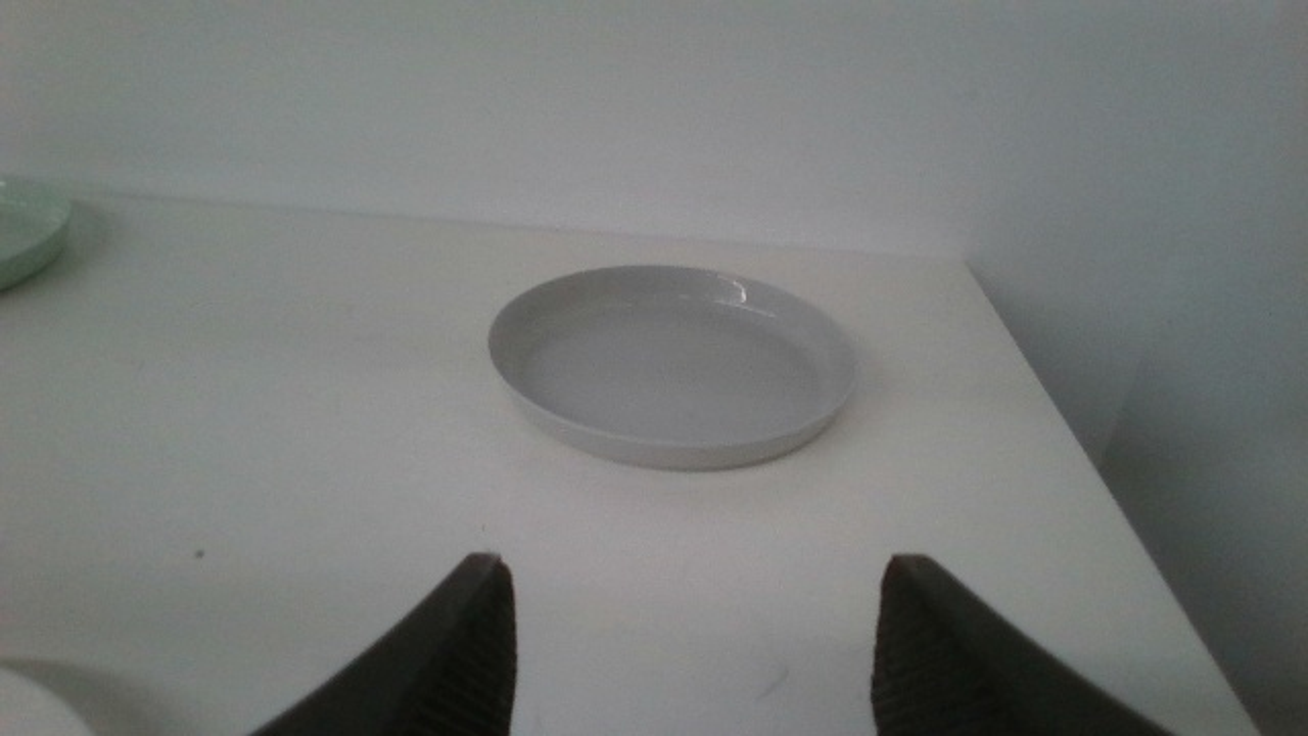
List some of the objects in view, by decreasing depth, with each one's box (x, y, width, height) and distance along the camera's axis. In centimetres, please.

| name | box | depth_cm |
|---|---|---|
| light green plate | [0, 178, 72, 112] | 57.8 |
| gray plate | [488, 266, 368, 204] | 48.8 |

